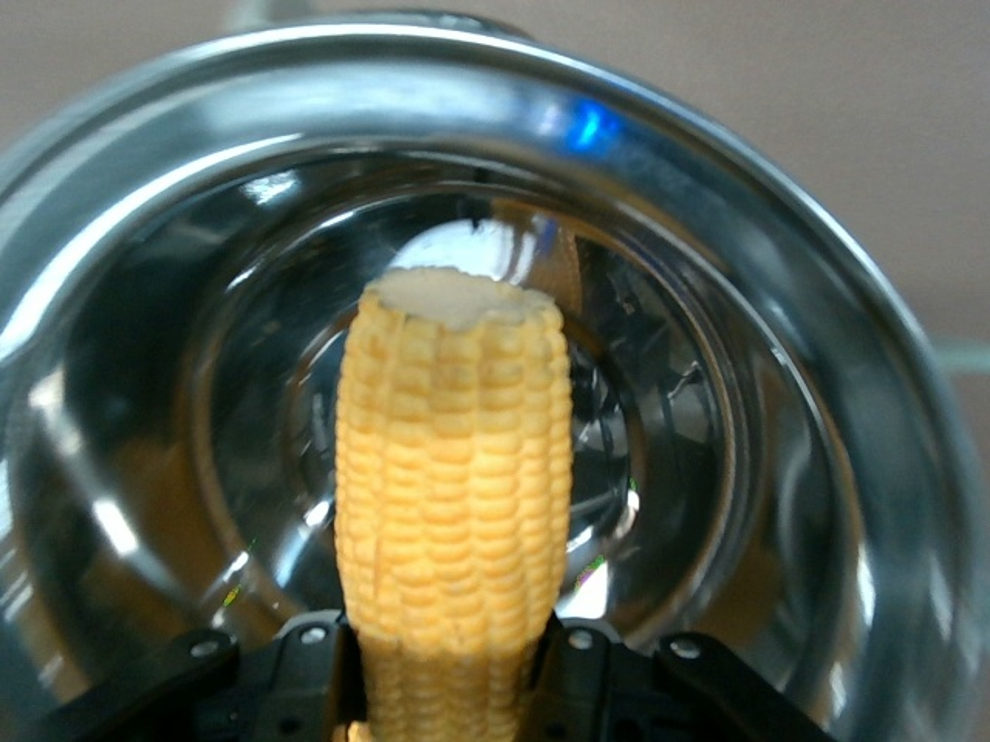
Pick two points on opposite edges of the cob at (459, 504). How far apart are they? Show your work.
Physical size ≈ 4.5 cm
Edges: (337, 504), (568, 504)
Apparent size = 568 − 337 = 231 px
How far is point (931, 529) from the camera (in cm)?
13.0
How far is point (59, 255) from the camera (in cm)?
12.9
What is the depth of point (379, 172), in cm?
14.4
